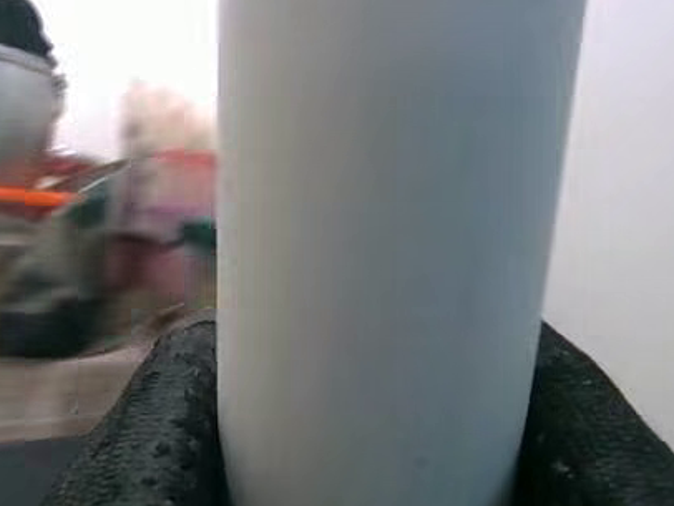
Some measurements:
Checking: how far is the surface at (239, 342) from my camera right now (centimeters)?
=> It's 6.4 centimeters away.
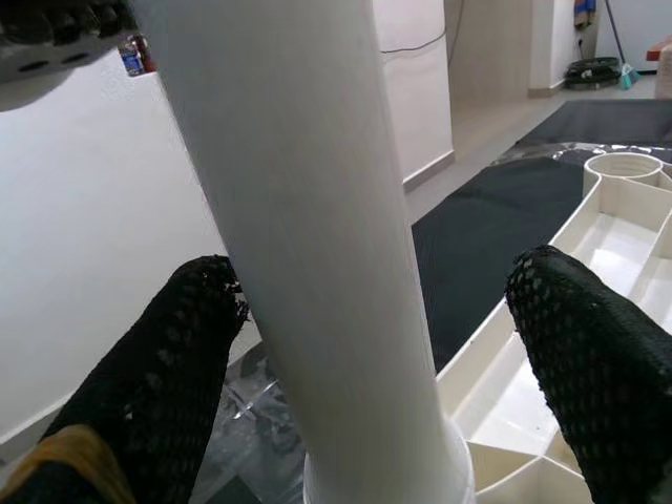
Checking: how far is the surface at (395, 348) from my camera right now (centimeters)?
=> It's 8.6 centimeters away.
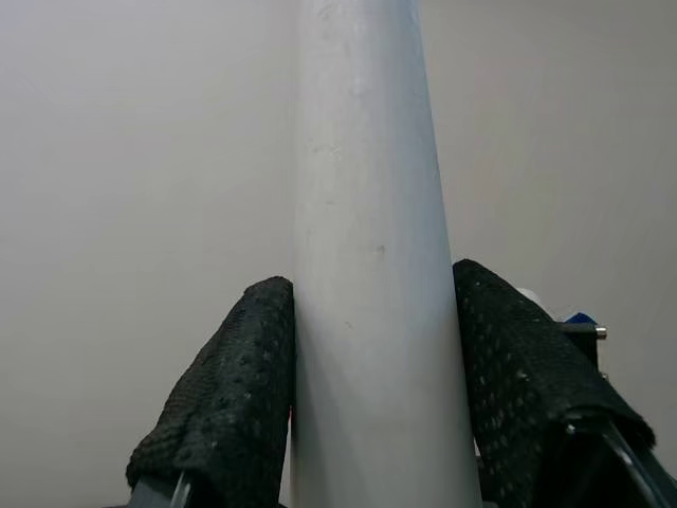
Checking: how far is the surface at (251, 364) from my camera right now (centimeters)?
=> It's 6.5 centimeters away.
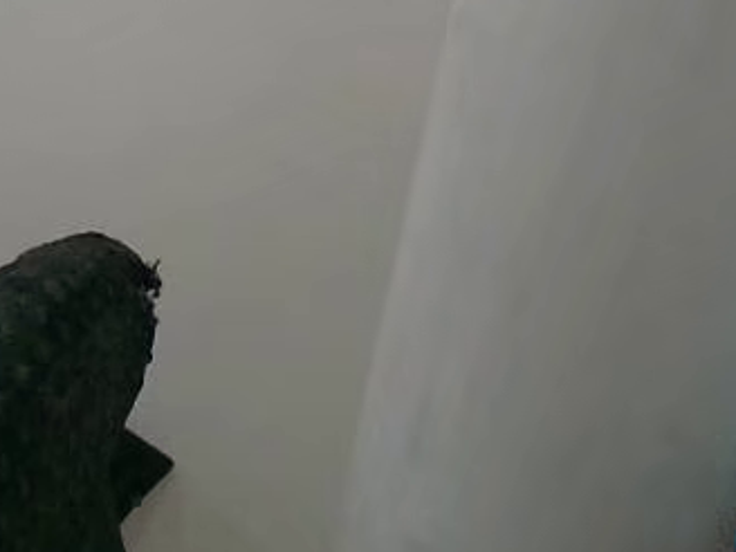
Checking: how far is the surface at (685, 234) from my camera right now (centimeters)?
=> It's 6.4 centimeters away.
